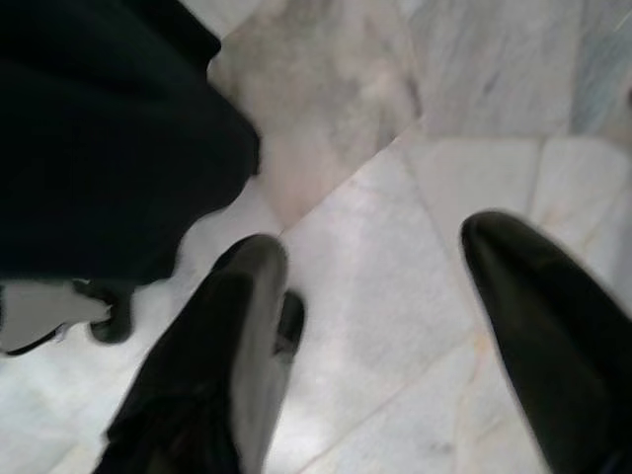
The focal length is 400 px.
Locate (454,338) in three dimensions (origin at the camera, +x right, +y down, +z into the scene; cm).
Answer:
(22.3, 17.3, 64.6)

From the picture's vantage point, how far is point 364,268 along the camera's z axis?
643mm

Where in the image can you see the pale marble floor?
[395, 147]

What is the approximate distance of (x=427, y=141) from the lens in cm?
63.1

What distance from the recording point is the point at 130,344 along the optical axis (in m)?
0.66

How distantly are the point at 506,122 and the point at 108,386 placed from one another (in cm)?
77.9

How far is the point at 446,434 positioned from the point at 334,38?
66.7 cm

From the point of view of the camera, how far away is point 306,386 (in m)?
0.65

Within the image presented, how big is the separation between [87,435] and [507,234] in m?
0.81

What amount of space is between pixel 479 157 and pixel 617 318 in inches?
24.48

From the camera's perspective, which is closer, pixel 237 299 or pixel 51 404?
pixel 237 299

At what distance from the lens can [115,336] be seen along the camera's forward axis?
564mm

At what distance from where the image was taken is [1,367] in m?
0.67

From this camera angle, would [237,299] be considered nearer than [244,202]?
Yes

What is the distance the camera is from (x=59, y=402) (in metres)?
0.67

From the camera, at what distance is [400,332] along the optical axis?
0.65m

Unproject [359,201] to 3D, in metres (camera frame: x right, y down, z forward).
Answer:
(0.069, -0.047, 0.638)
